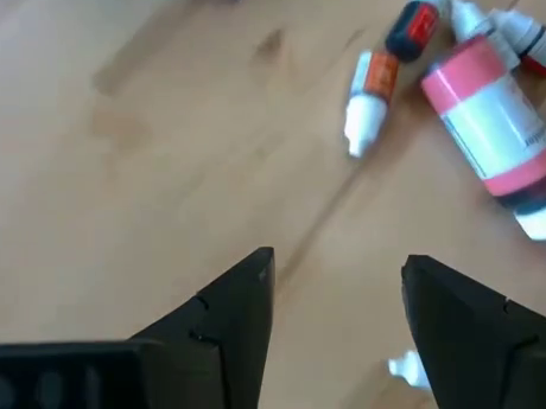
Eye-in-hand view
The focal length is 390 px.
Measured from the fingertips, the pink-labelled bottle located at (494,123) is 10 cm away.
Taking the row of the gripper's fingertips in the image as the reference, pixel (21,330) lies below it.
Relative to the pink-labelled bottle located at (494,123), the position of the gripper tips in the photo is lower.
